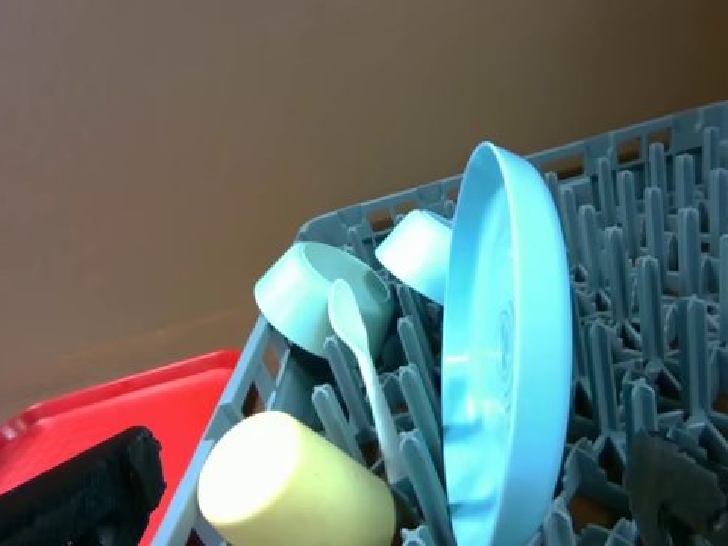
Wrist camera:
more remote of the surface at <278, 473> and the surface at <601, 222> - the surface at <601, 222>
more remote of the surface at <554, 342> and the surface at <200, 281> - the surface at <200, 281>
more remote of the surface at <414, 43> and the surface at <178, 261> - the surface at <178, 261>
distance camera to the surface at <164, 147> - 58.3 cm
